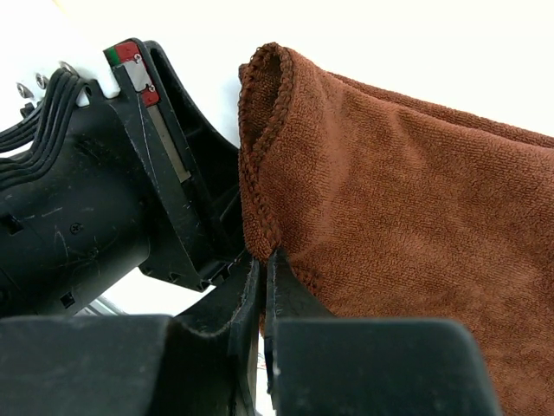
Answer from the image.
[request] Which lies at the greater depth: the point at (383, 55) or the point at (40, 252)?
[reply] the point at (383, 55)
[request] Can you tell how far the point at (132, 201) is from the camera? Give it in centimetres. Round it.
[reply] 12 centimetres
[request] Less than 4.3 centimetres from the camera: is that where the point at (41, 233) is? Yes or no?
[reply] no
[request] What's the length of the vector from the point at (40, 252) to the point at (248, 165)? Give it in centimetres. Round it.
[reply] 8 centimetres
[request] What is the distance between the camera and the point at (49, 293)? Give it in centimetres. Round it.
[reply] 10 centimetres
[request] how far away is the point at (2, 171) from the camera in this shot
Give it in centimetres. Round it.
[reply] 10 centimetres
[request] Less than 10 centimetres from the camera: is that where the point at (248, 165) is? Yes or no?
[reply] no
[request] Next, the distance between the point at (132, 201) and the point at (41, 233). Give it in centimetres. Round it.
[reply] 3 centimetres
